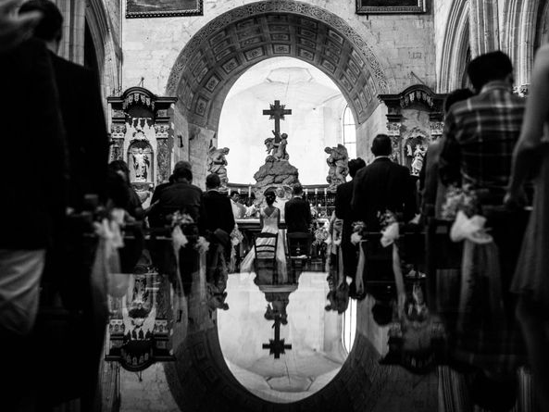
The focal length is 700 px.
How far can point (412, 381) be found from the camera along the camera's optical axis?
2.73 m

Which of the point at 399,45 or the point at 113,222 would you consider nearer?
the point at 113,222

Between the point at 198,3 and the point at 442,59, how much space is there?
6835 millimetres

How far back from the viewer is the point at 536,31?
13.3m

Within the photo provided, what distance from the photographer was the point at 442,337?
11.6 ft

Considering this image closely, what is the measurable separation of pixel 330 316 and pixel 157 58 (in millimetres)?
15493

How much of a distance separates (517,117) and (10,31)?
2881 millimetres

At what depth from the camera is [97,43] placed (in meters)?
18.3

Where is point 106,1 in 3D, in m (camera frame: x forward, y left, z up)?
(18.02, 4.33, 5.29)

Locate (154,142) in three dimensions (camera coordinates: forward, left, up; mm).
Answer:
(18436, 3185, 1690)

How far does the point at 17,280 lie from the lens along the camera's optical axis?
2763 millimetres

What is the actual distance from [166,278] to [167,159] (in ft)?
34.7

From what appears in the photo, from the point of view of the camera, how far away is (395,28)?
1915cm

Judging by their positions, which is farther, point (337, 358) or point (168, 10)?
point (168, 10)

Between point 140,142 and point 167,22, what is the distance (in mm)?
3572

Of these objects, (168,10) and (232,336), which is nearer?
(232,336)

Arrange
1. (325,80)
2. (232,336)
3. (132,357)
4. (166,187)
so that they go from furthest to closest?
(325,80) → (166,187) → (232,336) → (132,357)

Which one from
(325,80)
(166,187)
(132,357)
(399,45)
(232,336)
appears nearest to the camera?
(132,357)

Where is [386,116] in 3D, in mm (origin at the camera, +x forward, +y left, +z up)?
(18326, -2957, 2370)

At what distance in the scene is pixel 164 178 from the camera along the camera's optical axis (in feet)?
60.8

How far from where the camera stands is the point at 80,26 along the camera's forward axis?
12122 mm

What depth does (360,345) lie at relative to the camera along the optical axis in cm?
367

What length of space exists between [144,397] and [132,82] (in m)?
17.4
